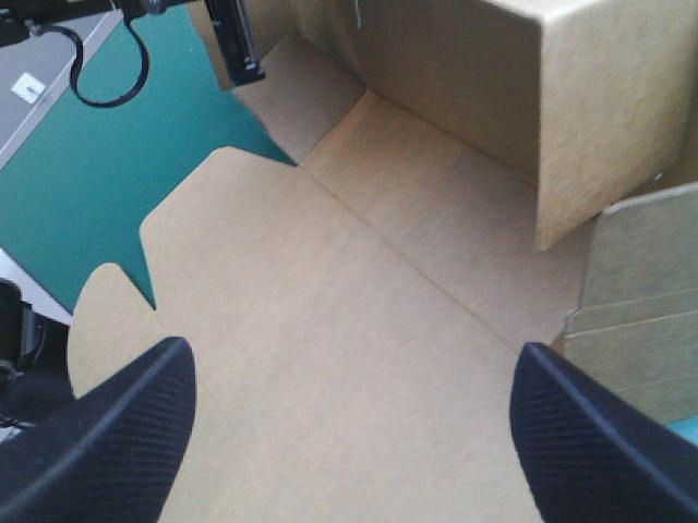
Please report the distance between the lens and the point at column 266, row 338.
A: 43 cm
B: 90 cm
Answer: A
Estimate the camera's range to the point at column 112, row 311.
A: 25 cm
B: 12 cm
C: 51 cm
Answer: C
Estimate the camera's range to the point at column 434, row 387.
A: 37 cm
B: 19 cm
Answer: A
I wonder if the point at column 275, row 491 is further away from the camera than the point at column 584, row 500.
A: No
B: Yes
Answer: B
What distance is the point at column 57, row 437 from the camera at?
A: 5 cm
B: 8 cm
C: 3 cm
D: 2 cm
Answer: B
